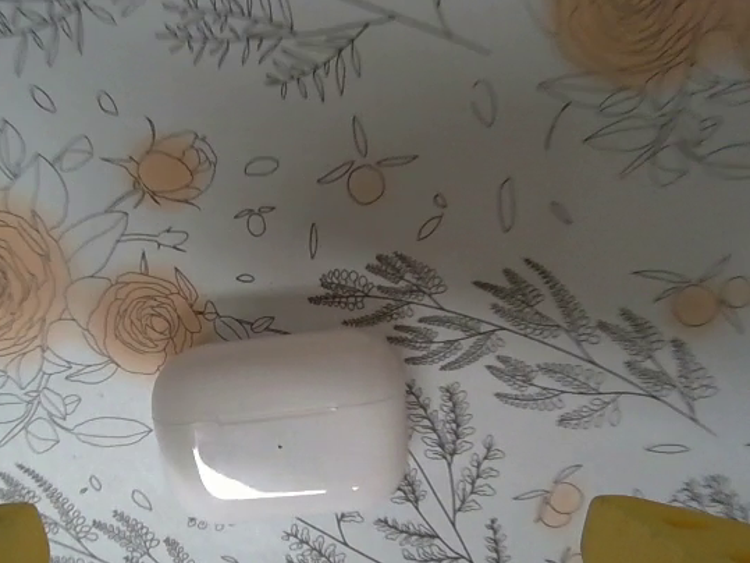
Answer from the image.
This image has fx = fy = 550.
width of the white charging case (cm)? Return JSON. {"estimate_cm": 5.9}
